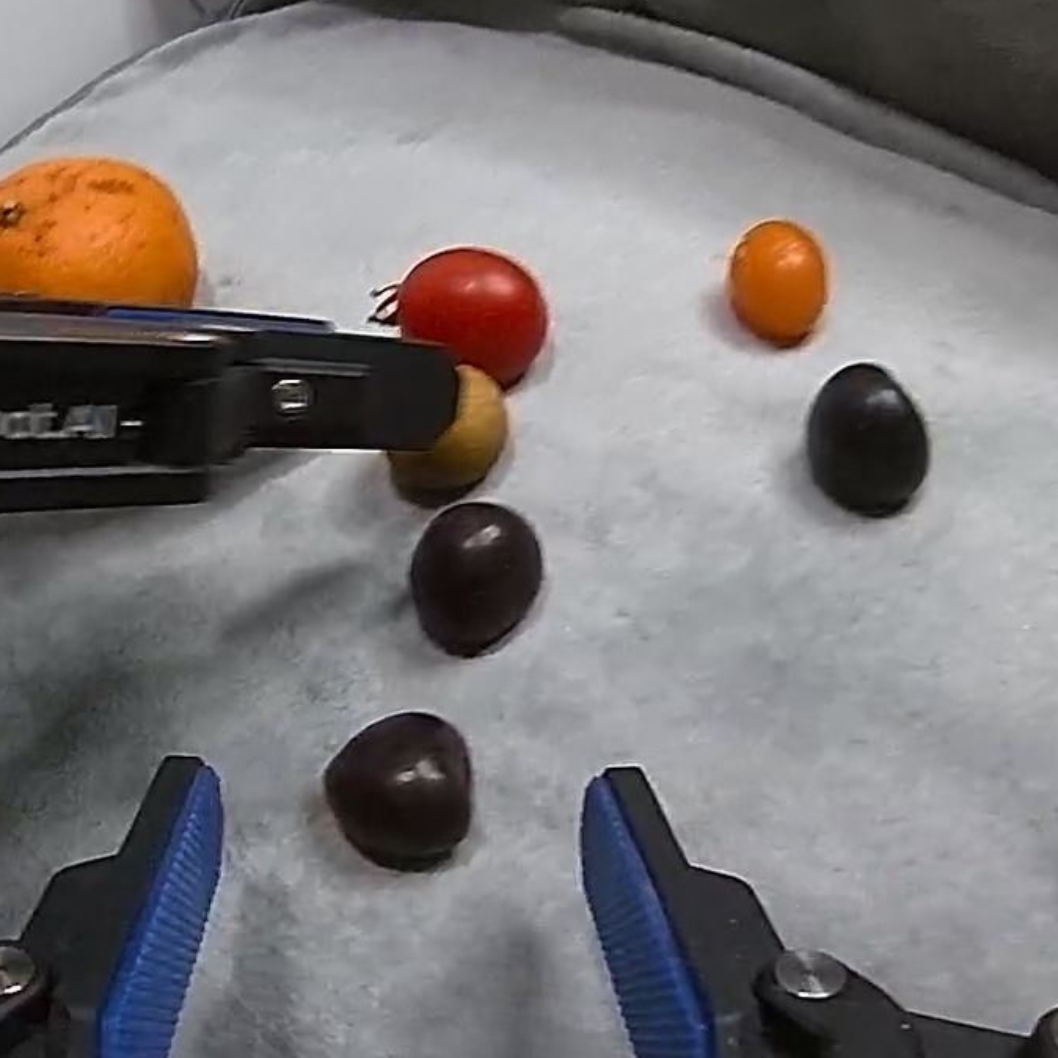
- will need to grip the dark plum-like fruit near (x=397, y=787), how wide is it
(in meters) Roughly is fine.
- 0.02 m
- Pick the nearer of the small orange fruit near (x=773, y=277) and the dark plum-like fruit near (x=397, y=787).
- the dark plum-like fruit
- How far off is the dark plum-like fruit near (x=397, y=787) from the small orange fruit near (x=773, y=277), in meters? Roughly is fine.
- 0.14 m
